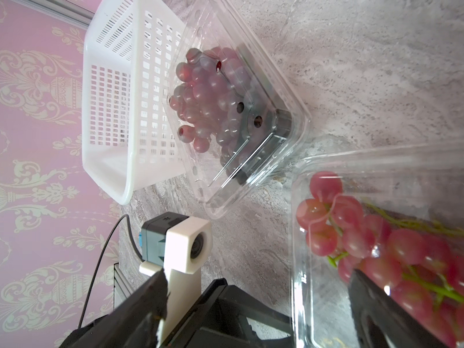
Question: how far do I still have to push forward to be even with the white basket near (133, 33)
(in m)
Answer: 0.185m

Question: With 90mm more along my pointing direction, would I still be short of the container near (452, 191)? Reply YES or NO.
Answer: NO

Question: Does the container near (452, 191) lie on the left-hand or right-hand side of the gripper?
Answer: right

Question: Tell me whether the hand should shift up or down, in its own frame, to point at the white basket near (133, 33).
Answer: up

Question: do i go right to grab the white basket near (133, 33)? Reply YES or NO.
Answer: NO

